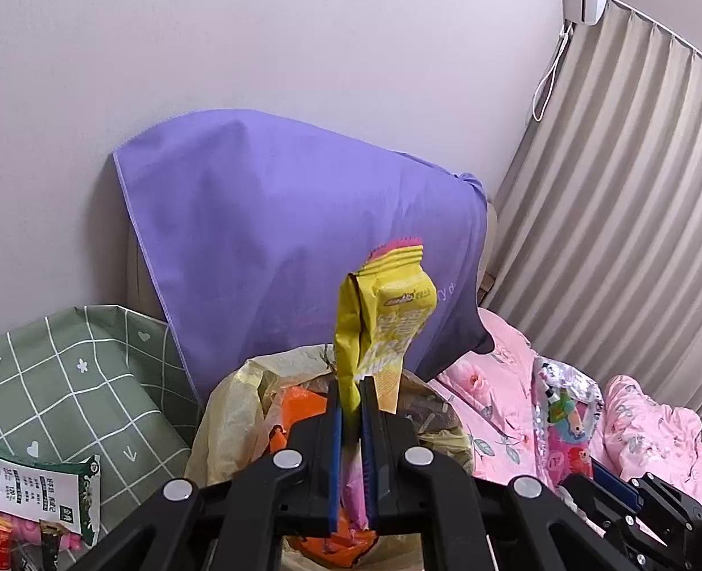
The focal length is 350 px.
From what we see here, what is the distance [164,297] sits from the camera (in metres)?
0.297

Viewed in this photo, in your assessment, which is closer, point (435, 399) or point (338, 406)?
point (338, 406)

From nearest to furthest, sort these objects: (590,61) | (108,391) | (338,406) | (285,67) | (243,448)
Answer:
(338,406) < (243,448) < (108,391) < (285,67) < (590,61)

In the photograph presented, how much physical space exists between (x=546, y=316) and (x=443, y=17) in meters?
1.750

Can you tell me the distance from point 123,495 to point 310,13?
545 mm

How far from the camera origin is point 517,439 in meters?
0.907

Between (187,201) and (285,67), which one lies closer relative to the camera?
(187,201)

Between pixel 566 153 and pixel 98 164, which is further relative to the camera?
pixel 566 153

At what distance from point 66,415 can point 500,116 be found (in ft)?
4.781

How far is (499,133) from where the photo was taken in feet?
4.083

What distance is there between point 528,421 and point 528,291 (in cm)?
104.6

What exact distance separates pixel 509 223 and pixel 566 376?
189.6cm

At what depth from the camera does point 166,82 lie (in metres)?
0.256

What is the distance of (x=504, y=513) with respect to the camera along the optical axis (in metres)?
0.060

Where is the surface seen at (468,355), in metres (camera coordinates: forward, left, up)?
(1.069, -0.379, -0.221)

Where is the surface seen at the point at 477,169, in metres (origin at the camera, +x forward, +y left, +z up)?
(1.243, -0.487, 0.454)

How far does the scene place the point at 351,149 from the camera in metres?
0.463

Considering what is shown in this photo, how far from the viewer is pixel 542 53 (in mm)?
1203

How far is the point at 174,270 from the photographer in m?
0.300

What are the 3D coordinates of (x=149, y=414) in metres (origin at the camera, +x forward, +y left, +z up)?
(0.285, 0.198, -0.123)

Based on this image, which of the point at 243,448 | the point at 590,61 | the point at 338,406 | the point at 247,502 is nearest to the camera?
the point at 247,502

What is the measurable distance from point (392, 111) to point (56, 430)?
67.5 cm

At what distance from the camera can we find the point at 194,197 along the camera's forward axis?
11.60 inches
